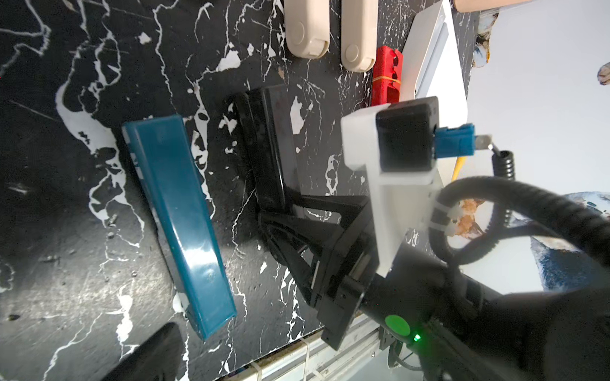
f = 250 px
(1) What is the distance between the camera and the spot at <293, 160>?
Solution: Maybe 19.8 cm.
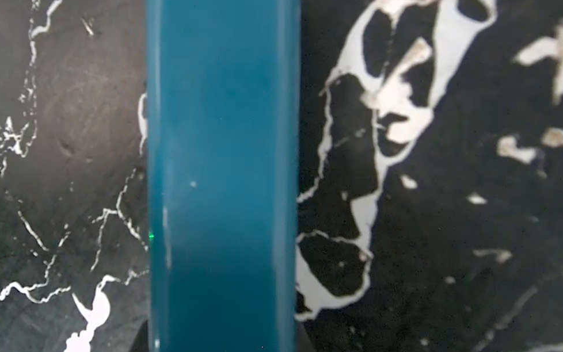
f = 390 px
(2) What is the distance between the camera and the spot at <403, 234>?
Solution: Maybe 9.4 cm.
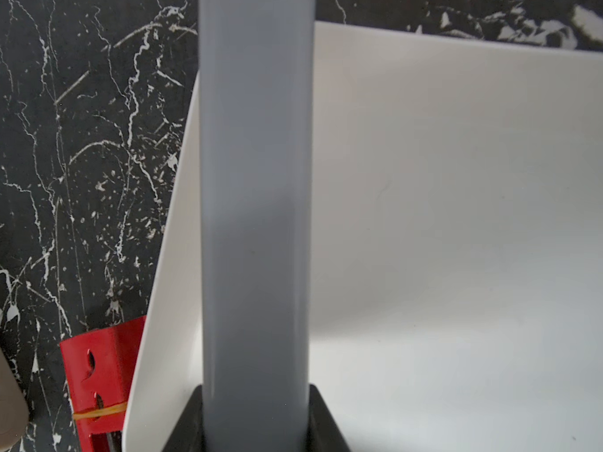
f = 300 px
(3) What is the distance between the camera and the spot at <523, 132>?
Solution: Maybe 14.9 cm.
